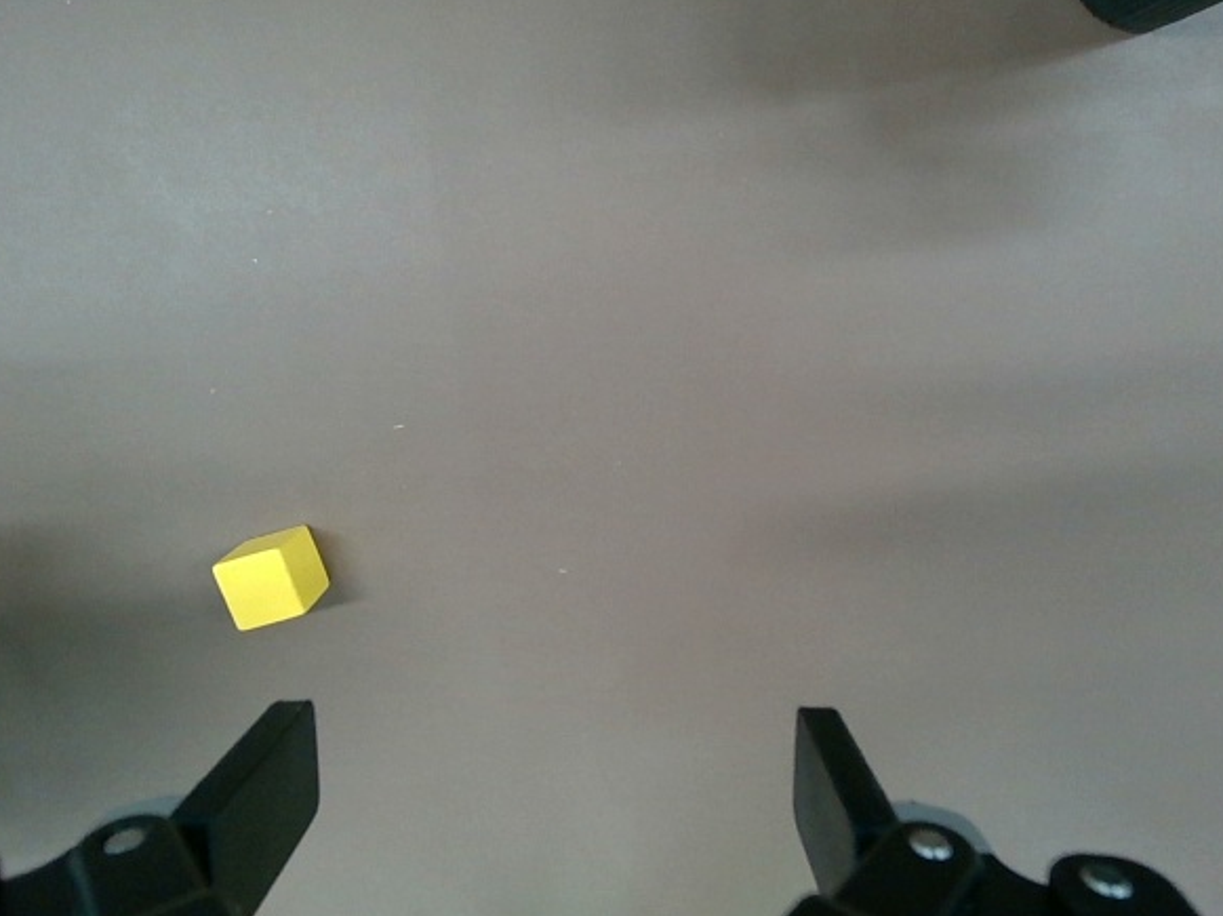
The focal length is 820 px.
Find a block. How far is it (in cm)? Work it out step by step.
Pixel: (274, 578)
Opposite edges: (225, 598), (322, 559)
Apparent span = √((322 - 225)² + (598 - 559)²) = 105 px
Physical span ≈ 6.6 cm
Depth = focal length × physical span / apparent span = 820 × 6.6 / 105 = 51.5 cm
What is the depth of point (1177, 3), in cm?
42.8
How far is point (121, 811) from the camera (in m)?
0.630
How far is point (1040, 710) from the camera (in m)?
0.589
